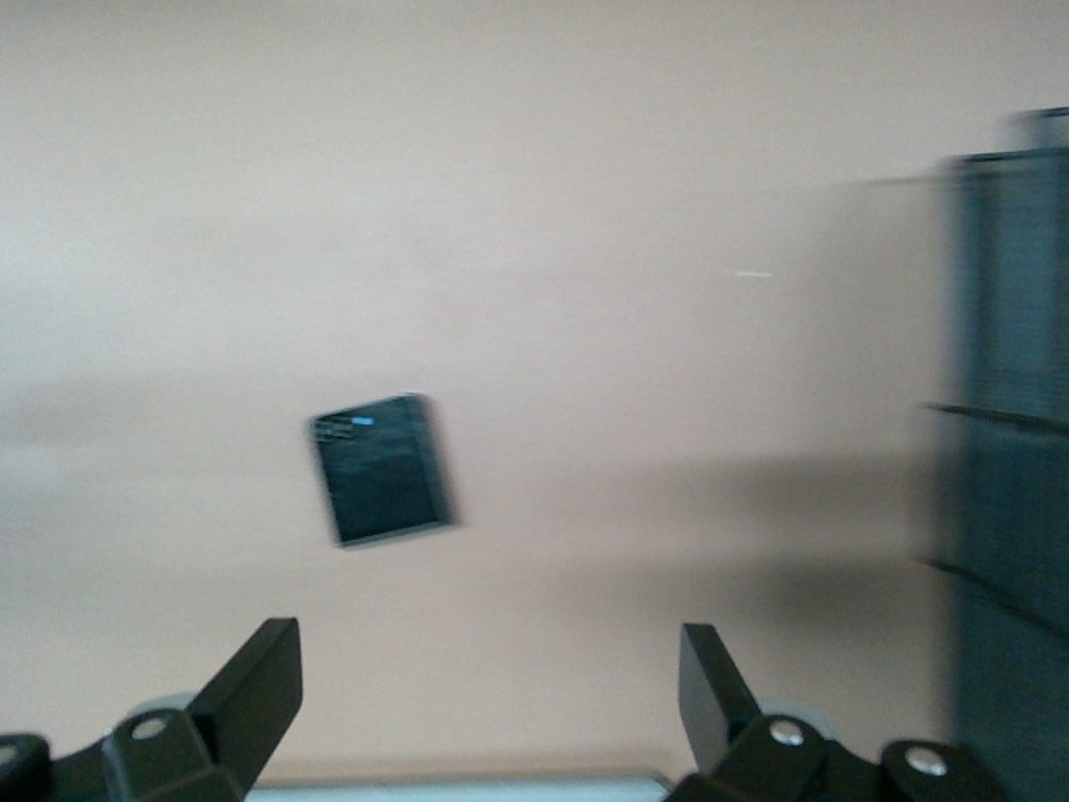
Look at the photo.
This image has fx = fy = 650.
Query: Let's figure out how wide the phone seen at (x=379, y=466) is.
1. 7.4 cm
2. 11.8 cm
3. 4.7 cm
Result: 1
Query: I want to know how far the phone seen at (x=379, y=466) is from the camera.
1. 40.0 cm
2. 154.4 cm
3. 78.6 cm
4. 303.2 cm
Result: 1
